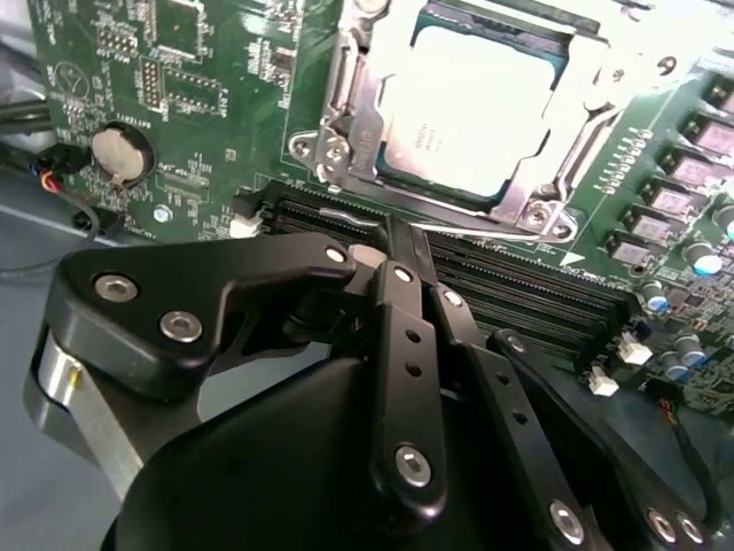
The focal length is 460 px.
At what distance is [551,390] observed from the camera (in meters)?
0.109

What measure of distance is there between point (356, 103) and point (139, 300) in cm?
9.2

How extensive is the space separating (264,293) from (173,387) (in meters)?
0.031

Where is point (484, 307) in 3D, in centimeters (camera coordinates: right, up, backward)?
(4.8, -1.4, -18.2)

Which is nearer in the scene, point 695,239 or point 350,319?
point 350,319

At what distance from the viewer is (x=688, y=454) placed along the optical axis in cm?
17.1

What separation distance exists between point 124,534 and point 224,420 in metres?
0.019

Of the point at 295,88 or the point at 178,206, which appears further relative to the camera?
the point at 178,206

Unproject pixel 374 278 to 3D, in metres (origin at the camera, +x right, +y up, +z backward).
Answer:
(0.002, -0.002, -0.120)

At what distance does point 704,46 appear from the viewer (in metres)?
0.119

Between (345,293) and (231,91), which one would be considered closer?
(345,293)

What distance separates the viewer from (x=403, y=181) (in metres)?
0.153

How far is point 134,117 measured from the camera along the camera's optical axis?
0.536 feet

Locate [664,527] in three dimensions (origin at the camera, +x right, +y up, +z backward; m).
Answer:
(0.052, -0.045, -0.078)

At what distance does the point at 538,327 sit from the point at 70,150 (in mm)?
196

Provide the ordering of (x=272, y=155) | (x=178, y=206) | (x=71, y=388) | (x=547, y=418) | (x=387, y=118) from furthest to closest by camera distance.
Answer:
(x=178, y=206) > (x=272, y=155) > (x=387, y=118) > (x=547, y=418) > (x=71, y=388)

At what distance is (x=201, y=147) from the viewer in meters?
0.166

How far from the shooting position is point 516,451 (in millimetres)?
76

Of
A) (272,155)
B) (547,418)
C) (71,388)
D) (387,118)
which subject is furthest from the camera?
(272,155)

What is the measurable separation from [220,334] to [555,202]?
11.6 cm

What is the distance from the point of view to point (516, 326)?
185 mm

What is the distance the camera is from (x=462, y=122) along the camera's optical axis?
13.5 centimetres

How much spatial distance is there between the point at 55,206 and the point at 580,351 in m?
0.233
